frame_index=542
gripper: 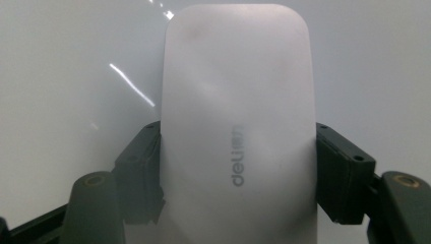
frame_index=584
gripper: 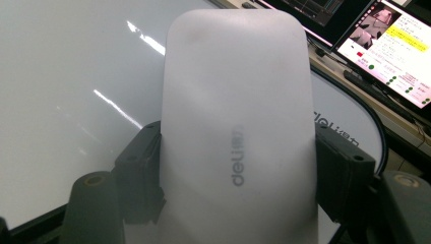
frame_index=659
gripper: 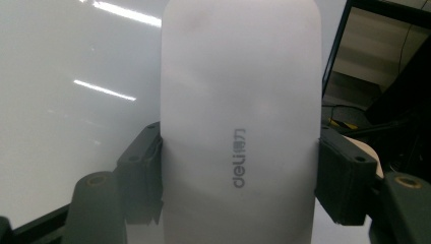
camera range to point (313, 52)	3.3 inches
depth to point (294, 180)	3.4 inches
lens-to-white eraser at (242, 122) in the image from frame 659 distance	3.3 inches
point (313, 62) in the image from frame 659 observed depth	3.3 inches
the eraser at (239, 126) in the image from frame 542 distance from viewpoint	3.2 inches
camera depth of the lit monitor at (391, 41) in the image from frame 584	50.7 inches
